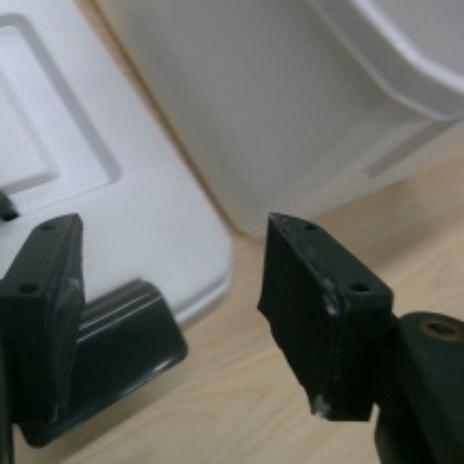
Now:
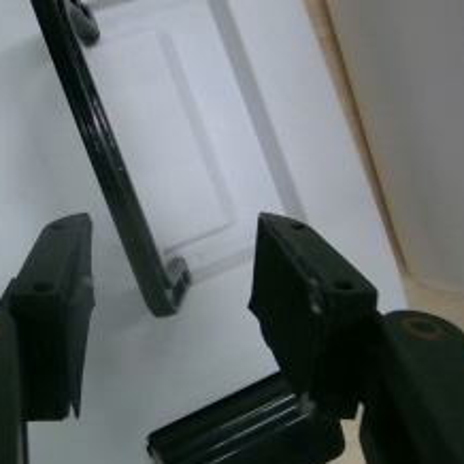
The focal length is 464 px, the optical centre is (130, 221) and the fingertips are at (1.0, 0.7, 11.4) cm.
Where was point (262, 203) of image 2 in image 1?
[83, 162]
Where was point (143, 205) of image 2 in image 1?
out of view
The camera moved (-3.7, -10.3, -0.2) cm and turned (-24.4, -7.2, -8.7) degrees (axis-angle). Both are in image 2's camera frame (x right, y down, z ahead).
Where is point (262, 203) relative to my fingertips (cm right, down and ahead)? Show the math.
Match in image 1: (83, 162)
Lens distortion: small
Without the rotation = (83, 162) rotated by (24.4, 7.2, 8.7) degrees = (167, -67)
Shift in y = -67 − 203 = -270 px
Pixels from centre = -67 − 221 = -288 px
Depth = (focal length × move down − pixels from centre × move ahead) ÷ shift = (464 × (-10.3) − (-288) × (-0.2)) ÷ (-270) = (-4779.2 − 57.6) ÷ (-270) = -4836.8 ÷ (-270) = 17.9 cm
Right of the camera = (x − centre x) × depth ÷ focal length = (262 − 130) × 17.9 ÷ 464 = 5.1 cm
Down from the camera = (y − centre y) × depth ÷ focal length = (203 − 221) × 17.9 ÷ 464 = -0.7 cm
Offset = (right, down, depth) − fingertips = (5.1, -0.7, 17.9) − (1.0, 0.7, 11.4) = (4.1, -1.4, 6.5) cm
Between the fingers? no
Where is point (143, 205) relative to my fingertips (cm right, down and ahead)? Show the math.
Match in image 1: out of view, so can't triangulate
Depth ≈ 16.7 cm
Right of the camera = (x − centre x) × depth ÷ focal length = (143 − 130) × 16.7 ÷ 464 = 0.5 cm
Down from the camera = (y − centre y) × depth ÷ focal length = (205 − 221) × 16.7 ÷ 464 = -0.6 cm
Offset = (right, down, depth) − fingertips = (0.5, -0.6, 16.7) − (1.0, 0.7, 11.4) = (-0.5, -1.3, 5.3) cm
Between the fingers? no
